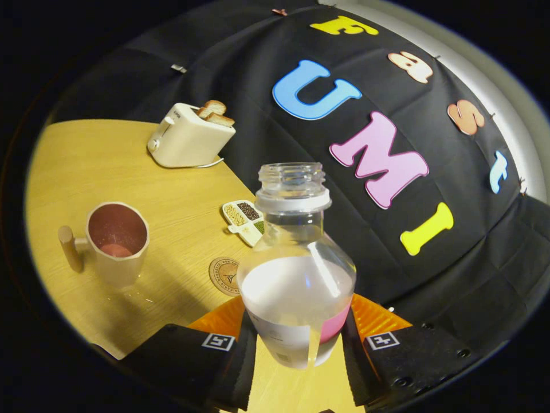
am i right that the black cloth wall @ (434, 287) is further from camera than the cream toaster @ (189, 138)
yes
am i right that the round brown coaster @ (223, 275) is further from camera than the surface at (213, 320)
yes
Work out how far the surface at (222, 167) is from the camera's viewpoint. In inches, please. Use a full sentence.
The estimated depth of the surface at (222, 167) from the camera is 28.0 in.
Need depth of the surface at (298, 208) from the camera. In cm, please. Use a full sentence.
The depth of the surface at (298, 208) is 8.1 cm.
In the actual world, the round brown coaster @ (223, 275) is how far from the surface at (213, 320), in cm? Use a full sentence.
As the crow flies, the round brown coaster @ (223, 275) to the surface at (213, 320) is 24.5 cm.
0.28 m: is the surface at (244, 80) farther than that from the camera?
yes
